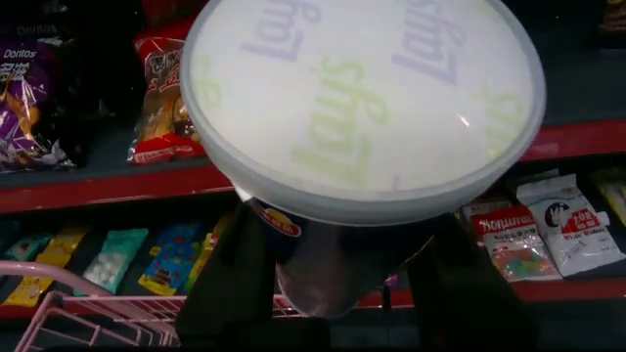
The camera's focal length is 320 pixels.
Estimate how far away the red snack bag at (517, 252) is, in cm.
68.3
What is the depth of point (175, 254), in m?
0.884
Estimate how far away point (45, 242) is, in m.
1.017
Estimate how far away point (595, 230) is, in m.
0.690
